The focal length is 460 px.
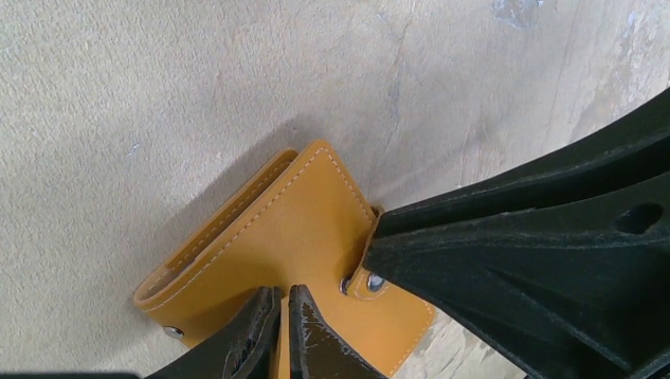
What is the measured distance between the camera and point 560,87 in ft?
0.837

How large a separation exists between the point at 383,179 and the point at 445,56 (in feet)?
0.189

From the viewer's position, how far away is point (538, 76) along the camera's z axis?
240 millimetres

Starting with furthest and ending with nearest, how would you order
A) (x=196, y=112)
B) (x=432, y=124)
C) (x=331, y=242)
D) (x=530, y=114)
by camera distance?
(x=530, y=114) > (x=432, y=124) > (x=331, y=242) > (x=196, y=112)

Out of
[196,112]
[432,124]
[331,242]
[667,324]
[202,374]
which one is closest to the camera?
[202,374]

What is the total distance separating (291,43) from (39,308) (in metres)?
0.111

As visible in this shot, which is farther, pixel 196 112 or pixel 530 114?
pixel 530 114

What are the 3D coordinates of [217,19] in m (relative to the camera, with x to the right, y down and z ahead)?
(-0.035, -0.050, 0.136)

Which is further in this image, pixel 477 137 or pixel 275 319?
pixel 477 137

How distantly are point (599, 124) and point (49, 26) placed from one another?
0.970ft

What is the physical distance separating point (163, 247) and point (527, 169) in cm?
11.4

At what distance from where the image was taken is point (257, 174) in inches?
6.00

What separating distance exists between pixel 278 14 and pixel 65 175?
0.264 ft

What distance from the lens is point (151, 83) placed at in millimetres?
128

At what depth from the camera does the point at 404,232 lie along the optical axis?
15.7cm

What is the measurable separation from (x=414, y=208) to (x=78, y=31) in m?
0.111

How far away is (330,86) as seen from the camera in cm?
16.5

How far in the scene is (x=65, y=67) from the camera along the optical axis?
11.4 cm

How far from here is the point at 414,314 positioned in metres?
0.192

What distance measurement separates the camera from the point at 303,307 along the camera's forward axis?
0.382 feet

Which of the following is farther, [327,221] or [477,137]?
[477,137]

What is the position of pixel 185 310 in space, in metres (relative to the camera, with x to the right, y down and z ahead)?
(-0.045, 0.037, 0.133)

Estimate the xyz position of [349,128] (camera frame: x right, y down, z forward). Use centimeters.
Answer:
(0.5, -2.3, 17.4)
